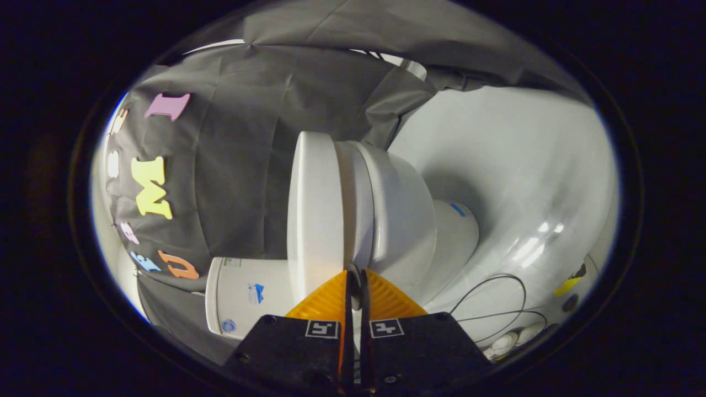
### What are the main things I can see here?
White toilet-like fixture, dark cloth, colourful letters, gripper, thin dark cable

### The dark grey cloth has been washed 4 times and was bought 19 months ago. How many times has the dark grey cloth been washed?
The dark grey cloth has been washed 4 times.

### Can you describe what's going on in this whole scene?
A wide, fisheye view looks past a gripper at a white toilet-like fixture with rounded parts. Dark grey cloth hangs behind it, with colourful letter shapes on the left. A shiny pale surface curves around the right side.

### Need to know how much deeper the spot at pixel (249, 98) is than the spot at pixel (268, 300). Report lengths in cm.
19.8

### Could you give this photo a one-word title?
Bathroom

